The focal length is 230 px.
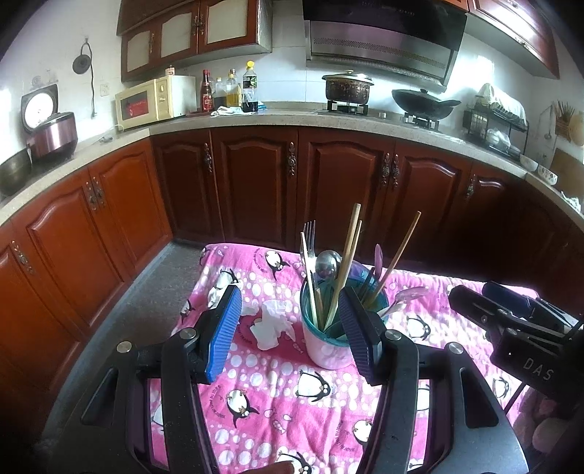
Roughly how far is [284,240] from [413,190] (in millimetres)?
690

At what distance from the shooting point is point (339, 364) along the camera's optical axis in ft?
0.944

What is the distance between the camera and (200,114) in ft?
3.448

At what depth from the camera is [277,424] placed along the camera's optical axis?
0.757 feet

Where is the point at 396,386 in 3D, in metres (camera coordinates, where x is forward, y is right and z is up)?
(0.051, 0.032, -0.044)

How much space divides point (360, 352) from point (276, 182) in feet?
3.197

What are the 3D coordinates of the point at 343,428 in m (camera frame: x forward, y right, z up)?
(0.224, 0.076, -0.266)

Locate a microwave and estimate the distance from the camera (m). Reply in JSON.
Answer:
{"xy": [146, 102], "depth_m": 0.993}

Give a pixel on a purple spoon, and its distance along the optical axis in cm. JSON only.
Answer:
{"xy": [379, 261], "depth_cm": 28.4}

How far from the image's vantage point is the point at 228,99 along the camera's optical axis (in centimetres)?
104.3

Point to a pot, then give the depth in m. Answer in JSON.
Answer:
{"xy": [349, 88], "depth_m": 0.827}

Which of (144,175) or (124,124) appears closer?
(144,175)

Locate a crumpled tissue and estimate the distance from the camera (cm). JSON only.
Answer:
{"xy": [272, 325], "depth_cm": 35.8}

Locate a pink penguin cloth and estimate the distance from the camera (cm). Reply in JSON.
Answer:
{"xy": [277, 394], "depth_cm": 27.3}

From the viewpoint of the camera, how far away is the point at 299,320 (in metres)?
0.379

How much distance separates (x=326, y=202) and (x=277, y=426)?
0.909 meters

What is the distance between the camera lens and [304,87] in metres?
1.174

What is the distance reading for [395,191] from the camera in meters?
0.899

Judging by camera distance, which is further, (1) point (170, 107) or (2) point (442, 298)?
(1) point (170, 107)

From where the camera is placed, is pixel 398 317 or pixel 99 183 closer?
pixel 398 317

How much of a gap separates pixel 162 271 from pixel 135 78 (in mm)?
1421

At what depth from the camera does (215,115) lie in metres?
0.903

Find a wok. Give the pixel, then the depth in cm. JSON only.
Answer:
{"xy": [425, 102], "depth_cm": 75.7}
